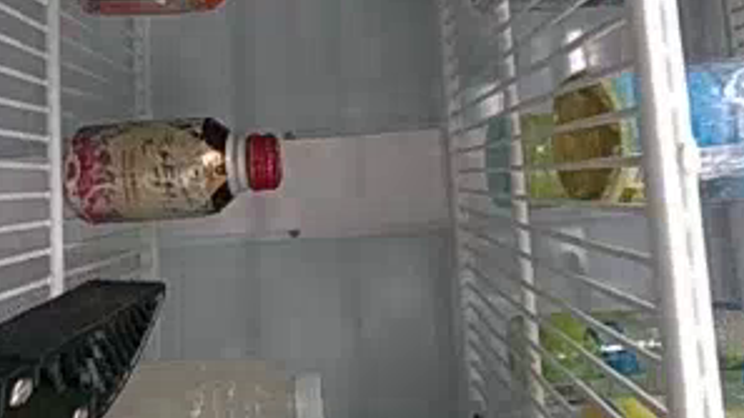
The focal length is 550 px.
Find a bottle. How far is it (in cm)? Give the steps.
Pixel: (149, 168)
Edges: (67, 174), (280, 163)
Apparent size = √((280 - 67)² + (174 - 163)²) = 213 px
Actual size ≈ 12.8 cm
Distance = focal length · actual size / apparent size = 550 · 12.8 / 213 = 33.1 cm
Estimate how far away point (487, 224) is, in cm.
44.0
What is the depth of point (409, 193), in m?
0.51
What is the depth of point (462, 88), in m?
0.48
